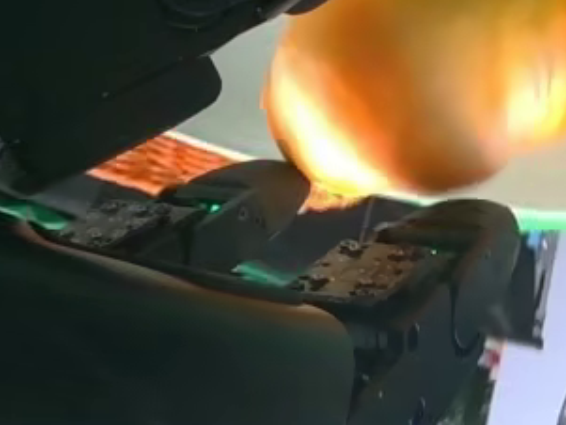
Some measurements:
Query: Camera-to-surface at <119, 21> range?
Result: 7.6cm
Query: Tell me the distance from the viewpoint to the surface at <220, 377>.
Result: 6.7cm
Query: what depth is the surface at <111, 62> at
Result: 7.6cm
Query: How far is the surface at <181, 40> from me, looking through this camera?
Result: 8.0cm
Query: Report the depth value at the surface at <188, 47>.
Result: 8.0cm
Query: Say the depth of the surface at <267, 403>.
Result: 7.0cm
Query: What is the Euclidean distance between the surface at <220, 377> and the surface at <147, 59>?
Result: 3.4cm
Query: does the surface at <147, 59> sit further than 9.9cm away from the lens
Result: no
